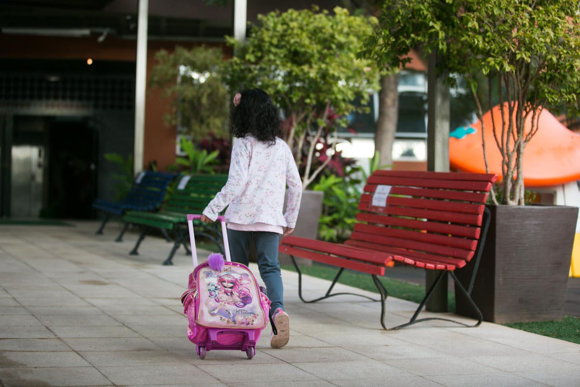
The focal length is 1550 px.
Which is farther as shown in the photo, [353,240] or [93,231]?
[93,231]

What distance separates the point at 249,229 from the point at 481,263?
2.61 m

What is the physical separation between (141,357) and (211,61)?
19371mm

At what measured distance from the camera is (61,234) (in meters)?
24.8

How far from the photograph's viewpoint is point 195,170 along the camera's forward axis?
84.1 feet

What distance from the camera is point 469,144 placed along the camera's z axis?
19.0 m

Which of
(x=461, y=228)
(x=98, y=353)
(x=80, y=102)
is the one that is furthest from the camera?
(x=80, y=102)

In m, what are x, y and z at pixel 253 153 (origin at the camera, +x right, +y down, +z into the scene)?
(-0.23, -0.25, 9.63)

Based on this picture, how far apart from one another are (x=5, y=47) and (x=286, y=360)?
86.3 feet

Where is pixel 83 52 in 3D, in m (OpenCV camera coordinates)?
(-4.56, -3.11, 34.22)

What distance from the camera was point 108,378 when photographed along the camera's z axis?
24.8ft

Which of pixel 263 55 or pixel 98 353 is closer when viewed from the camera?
pixel 98 353

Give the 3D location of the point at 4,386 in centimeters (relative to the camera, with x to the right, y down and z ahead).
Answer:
(-130, 88, 709)

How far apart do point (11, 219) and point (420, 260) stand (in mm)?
23251

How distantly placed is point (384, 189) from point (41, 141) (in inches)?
918

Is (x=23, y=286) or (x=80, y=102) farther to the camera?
(x=80, y=102)

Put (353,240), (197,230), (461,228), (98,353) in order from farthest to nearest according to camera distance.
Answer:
(197,230) → (353,240) → (461,228) → (98,353)

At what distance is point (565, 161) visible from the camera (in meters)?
18.4

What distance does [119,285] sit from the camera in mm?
13922

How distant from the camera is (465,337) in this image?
34.2 feet

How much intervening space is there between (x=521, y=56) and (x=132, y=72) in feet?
81.1

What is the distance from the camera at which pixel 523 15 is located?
11008 mm

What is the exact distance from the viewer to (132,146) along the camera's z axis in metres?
35.1
